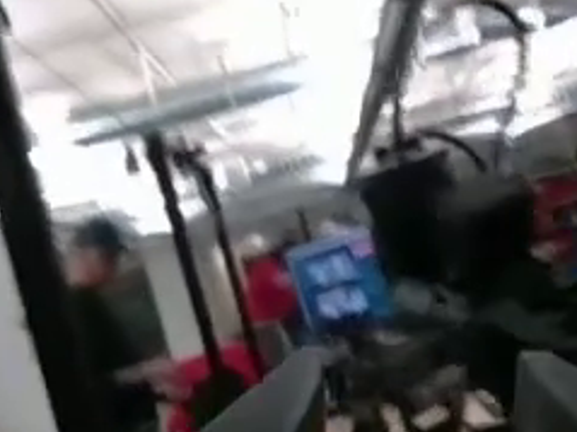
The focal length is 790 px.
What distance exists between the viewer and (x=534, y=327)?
0.400 m

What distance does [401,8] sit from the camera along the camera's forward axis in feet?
10.689

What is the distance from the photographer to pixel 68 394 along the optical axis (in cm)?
69.6

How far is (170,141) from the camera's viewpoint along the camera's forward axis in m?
2.211

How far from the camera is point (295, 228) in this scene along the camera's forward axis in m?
5.345

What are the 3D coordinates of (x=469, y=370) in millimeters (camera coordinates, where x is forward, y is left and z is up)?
(400, -95, -81)

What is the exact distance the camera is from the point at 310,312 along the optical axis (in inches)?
137.37

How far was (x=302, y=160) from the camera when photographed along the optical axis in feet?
17.404

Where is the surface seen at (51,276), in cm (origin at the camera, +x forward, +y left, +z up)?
(70.5, 20.5, -5.4)

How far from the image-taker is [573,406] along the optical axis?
0.084 meters

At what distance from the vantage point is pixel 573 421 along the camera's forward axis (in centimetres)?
8.2

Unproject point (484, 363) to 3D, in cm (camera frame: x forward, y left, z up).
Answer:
(40.2, -10.3, -7.7)
